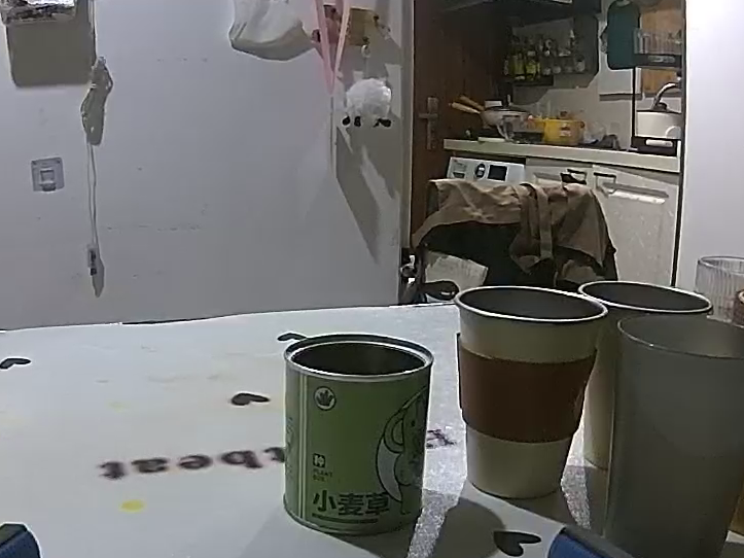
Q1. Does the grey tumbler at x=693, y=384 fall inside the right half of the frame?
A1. yes

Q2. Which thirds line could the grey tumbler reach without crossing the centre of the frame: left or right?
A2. right

